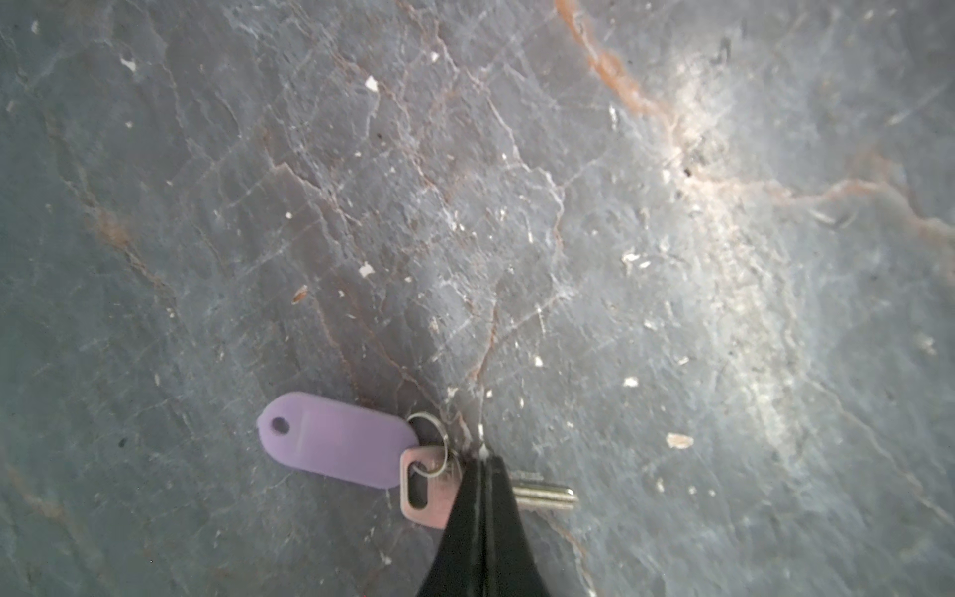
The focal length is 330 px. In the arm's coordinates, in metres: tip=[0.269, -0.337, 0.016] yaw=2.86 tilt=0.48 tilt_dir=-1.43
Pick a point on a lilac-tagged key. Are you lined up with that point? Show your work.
Lilac-tagged key: pixel (339, 440)
Spot straight below the gripper: (486, 467)
Error right in the picture ≈ -0.047 m
Error up in the picture ≈ 0.005 m
Picture right, in the arm's axes = (cos(yaw), sin(yaw)) = (cos(2.86), sin(2.86)) = (-0.961, 0.278)
Picture up, in the arm's axes = (-sin(yaw), cos(yaw)) = (-0.278, -0.961)
Move = error right * picture right + error up * picture up = -0.047 * (-0.961, 0.278) + 0.005 * (-0.278, -0.961) = (0.044, -0.018) m
Goal = tip + move = (0.269, -0.337) + (0.044, -0.018) = (0.313, -0.355) m
Length of the move = sqrt(0.044^2 + (-0.018)^2) = 0.048 m
Lined up (within 0.02 m)? 0.048 >= 0.02, so no
